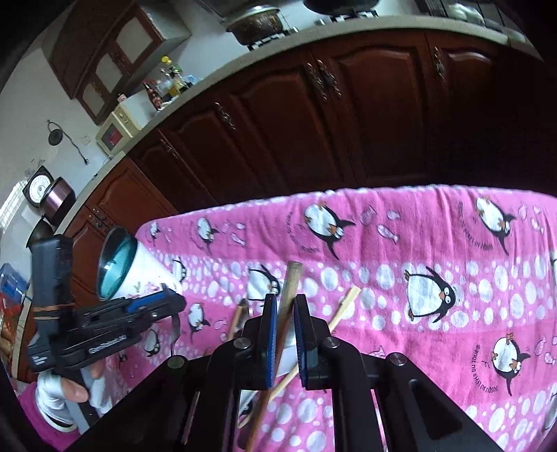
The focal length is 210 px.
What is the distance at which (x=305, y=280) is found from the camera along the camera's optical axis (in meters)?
0.242

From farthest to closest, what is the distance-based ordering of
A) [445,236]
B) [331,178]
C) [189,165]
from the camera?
[189,165]
[331,178]
[445,236]

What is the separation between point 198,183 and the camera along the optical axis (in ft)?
3.760

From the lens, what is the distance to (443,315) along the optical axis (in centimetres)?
15.0

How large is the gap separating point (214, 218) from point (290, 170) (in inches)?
28.01

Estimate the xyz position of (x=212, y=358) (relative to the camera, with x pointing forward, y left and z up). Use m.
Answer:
(0.067, 0.025, -0.040)

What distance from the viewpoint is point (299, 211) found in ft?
0.806

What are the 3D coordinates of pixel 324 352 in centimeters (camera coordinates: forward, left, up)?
(7.4, -1.7, -4.0)

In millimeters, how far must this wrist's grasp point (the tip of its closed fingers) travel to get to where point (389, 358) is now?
75

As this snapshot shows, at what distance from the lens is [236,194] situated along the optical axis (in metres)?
1.166

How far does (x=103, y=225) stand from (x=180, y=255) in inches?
39.36

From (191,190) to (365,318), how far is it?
126.3 centimetres

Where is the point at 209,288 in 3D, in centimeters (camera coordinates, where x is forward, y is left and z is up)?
(30.8, 10.7, -6.2)

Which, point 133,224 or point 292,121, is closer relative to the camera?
point 292,121

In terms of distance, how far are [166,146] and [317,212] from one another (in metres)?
1.083

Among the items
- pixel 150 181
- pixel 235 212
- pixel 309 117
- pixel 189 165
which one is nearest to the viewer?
pixel 235 212

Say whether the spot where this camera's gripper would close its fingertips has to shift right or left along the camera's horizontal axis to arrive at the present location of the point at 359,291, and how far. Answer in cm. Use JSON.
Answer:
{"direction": "right", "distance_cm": 7.9}

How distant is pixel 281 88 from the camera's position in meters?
0.620

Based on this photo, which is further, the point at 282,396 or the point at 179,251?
the point at 179,251

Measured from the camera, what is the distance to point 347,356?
6.8cm

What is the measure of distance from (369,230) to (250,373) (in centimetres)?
18.4

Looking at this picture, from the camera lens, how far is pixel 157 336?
0.297 meters

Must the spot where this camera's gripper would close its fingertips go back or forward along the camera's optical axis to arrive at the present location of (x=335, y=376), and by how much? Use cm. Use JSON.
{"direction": "back", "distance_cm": 6.7}

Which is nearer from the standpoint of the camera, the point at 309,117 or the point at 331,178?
the point at 309,117

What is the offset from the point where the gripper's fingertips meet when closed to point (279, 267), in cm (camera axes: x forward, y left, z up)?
(13.2, 0.3, 1.2)

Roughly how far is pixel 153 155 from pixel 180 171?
206mm

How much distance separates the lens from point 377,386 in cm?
6.1
